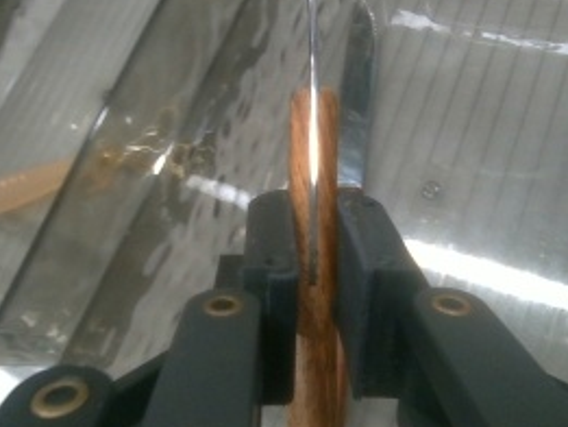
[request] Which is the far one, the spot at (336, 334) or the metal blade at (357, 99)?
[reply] Looks like the metal blade at (357, 99).
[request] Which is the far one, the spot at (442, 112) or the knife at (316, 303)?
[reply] Looks like the spot at (442, 112).
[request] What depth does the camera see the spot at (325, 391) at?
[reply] Close to 8.2 cm.
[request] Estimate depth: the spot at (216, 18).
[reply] Maybe 20.8 cm.
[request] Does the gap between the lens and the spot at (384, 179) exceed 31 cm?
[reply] No
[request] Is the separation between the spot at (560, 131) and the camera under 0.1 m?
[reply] No
